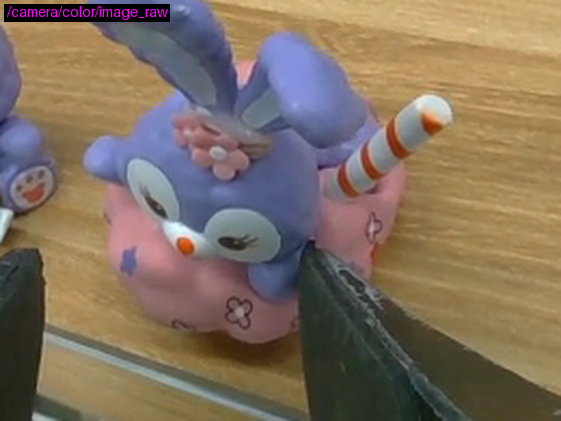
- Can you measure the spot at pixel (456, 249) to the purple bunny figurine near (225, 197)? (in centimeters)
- That's roughly 6.3 cm.
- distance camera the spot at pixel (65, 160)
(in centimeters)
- 20.1 cm from the camera.
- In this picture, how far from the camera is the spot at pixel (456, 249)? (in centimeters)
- It's 17.9 cm away.
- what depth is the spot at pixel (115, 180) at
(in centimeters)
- It's about 15.6 cm away.
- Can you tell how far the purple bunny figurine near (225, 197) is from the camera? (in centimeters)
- Estimated at 13.5 cm.
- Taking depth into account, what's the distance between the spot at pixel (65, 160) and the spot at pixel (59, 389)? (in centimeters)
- Just about 17.7 cm.
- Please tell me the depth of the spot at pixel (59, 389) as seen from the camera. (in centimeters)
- The depth is 34.9 cm.
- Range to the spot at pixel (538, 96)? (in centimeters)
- About 19.4 cm.
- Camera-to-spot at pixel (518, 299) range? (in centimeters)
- Roughly 17.3 cm from the viewpoint.
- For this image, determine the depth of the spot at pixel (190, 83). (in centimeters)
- 11.6 cm.
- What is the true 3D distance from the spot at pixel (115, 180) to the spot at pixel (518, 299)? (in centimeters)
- I get 8.2 cm.
